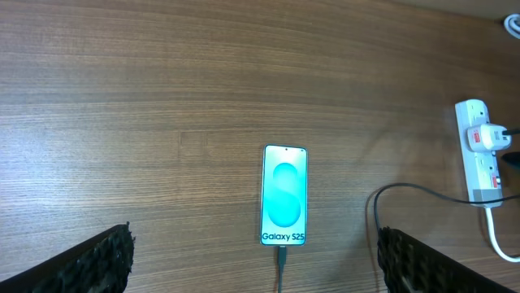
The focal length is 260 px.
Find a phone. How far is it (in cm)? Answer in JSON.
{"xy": [284, 176], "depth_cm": 39.9}
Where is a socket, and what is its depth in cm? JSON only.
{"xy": [481, 166], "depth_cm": 49.1}
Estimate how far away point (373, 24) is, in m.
0.513
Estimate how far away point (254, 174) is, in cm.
39.5
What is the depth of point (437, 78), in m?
0.535
